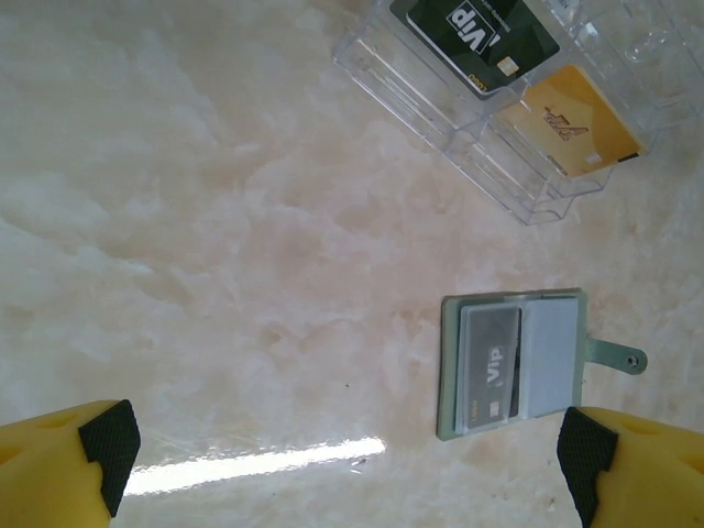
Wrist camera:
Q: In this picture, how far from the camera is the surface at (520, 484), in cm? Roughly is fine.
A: 36 centimetres or so.
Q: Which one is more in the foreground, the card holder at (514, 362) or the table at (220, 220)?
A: The table is closer.
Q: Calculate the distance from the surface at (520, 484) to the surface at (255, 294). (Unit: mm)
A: ~285 millimetres
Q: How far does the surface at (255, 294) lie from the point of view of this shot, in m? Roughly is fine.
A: Roughly 0.25 metres from the viewpoint.
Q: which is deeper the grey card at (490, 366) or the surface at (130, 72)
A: The grey card at (490, 366) is deeper.
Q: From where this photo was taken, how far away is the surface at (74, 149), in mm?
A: That's 201 millimetres.
